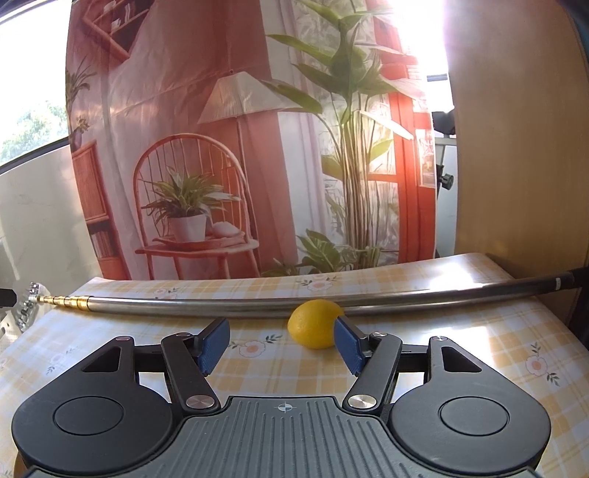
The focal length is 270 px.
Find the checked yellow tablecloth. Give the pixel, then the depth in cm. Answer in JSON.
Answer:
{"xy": [503, 349], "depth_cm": 21.5}

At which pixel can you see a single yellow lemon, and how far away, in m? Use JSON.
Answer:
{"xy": [313, 328], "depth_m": 0.272}

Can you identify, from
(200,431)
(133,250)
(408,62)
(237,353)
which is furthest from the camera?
(133,250)

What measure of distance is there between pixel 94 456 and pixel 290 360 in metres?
0.264

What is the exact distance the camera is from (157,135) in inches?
27.83

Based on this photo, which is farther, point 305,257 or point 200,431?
point 305,257

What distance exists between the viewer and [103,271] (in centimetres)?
97.6

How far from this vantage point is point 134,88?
65.5 centimetres

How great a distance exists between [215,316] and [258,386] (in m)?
0.143

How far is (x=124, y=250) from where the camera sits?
902 millimetres

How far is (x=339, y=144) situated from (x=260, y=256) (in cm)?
38.8

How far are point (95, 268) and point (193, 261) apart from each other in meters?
0.722

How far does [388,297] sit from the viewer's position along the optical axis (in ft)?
1.047

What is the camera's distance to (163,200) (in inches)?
31.29

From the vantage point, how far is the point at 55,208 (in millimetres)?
971

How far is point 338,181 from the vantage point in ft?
2.183

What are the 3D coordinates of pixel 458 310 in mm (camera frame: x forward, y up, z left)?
(297, -69, -227)

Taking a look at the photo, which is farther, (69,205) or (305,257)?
(69,205)

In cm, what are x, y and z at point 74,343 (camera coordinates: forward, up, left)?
(33.8, -14.2, 34.0)

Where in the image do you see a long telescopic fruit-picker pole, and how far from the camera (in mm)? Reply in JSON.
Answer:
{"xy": [228, 304], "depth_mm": 363}
